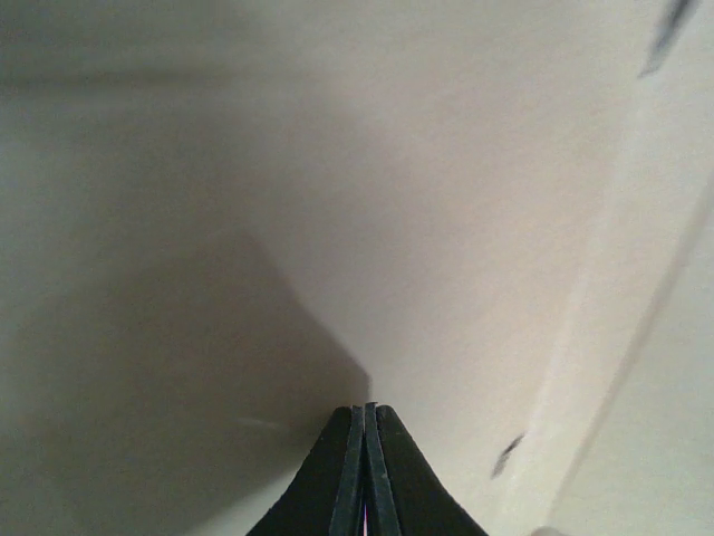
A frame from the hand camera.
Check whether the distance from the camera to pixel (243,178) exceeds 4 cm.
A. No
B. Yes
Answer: B.
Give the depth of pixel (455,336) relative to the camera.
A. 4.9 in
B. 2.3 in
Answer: A.
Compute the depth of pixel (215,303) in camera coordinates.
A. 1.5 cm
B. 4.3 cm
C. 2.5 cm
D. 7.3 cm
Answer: D.
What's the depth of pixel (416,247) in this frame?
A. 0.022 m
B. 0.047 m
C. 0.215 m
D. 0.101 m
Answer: D.
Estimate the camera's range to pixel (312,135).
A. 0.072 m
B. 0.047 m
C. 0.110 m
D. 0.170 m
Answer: A.
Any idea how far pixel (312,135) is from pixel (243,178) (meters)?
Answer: 0.014 m
